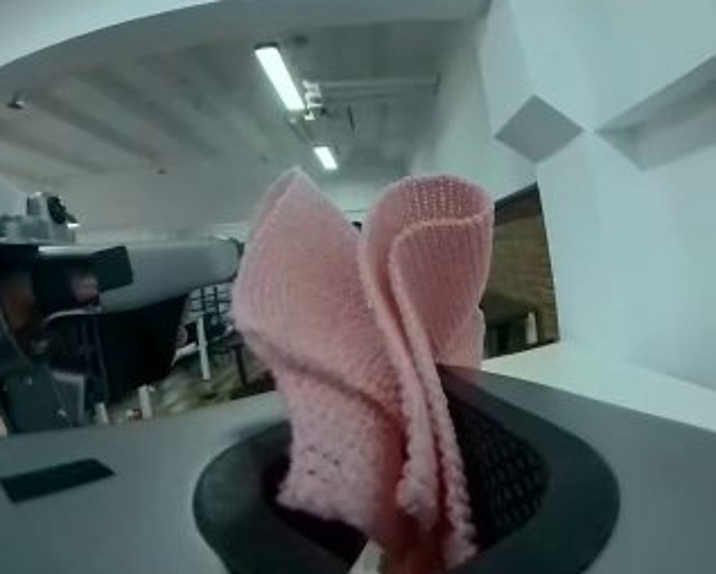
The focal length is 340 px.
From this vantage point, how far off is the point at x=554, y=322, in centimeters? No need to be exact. 170 cm
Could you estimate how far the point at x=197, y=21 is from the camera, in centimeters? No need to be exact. 108 cm
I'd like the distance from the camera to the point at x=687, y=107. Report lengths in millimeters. 556 mm
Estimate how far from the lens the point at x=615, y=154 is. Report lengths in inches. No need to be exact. 32 in
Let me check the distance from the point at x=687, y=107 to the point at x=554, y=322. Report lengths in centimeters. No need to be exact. 134 cm
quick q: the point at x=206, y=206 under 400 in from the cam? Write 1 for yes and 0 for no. 1
